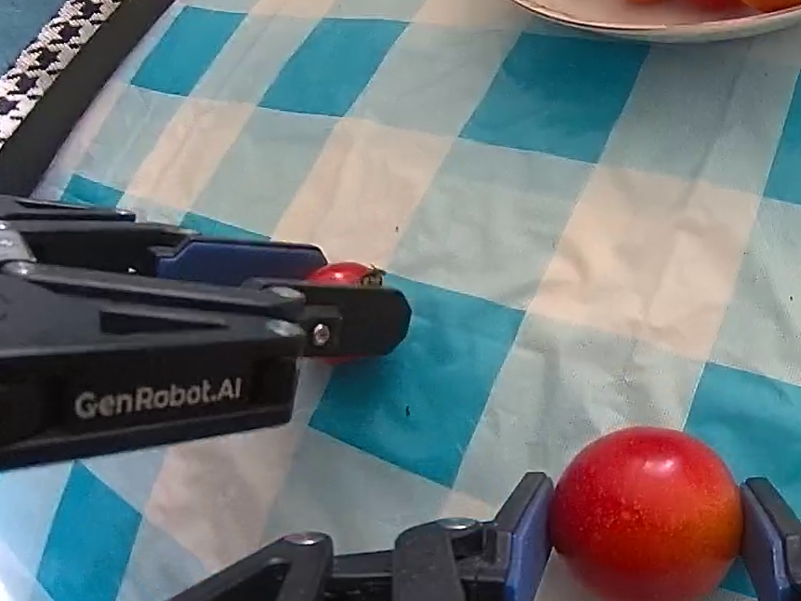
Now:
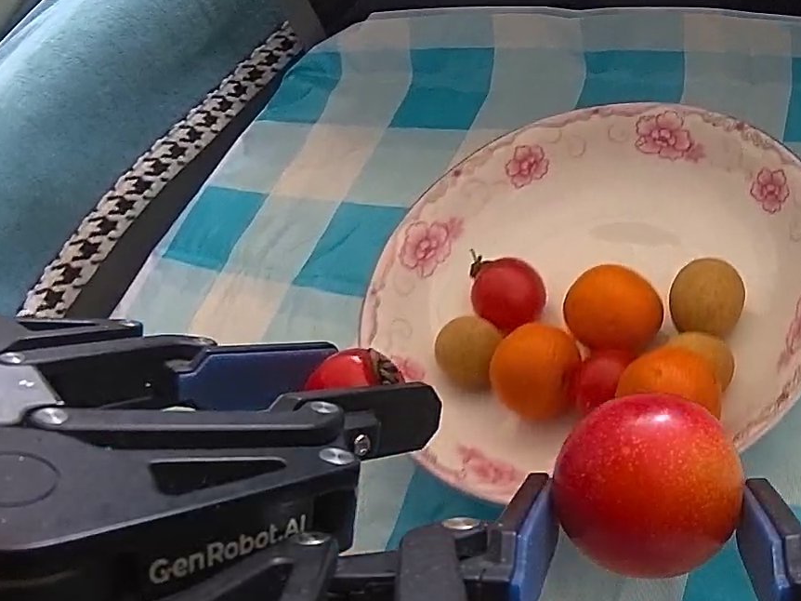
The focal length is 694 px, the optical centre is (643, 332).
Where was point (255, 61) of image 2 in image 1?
out of view
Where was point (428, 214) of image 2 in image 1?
out of view
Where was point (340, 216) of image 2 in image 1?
out of view
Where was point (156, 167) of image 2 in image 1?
out of view
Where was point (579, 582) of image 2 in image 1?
[670, 136]
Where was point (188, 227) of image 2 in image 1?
out of view
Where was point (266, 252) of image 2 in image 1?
out of view
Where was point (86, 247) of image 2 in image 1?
out of view
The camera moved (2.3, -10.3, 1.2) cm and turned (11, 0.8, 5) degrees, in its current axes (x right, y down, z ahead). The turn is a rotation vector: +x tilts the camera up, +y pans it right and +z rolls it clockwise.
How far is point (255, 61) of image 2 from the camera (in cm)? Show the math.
Same point in image 1: out of view, so can't triangulate
Depth by eye ~ 39.5 cm
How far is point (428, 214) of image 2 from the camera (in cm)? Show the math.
Same point in image 1: out of view, so can't triangulate
Depth by eye ~ 28.3 cm
